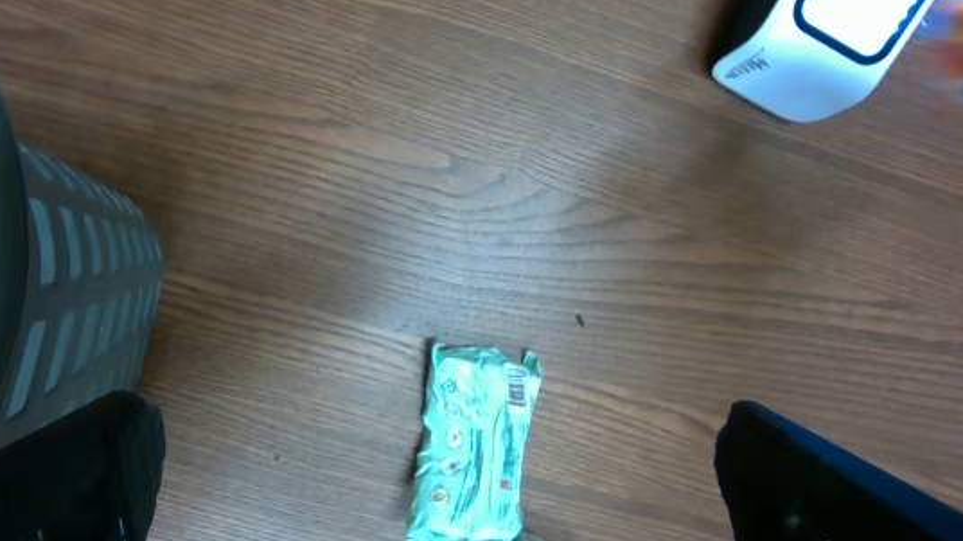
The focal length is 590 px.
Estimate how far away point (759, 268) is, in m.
0.430
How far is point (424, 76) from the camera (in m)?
0.396
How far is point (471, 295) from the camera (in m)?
0.396
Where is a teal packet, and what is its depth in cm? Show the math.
Location: (480, 387)
Edge pixels: (422, 441), (524, 453)
Size in the image = √((524 − 422)² + (453 − 441)²) = 103 px
Real size ≈ 6.5 cm
Distance from the camera = focal length × real size / size in the image = 590 × 6.5 / 103 = 37.2 cm
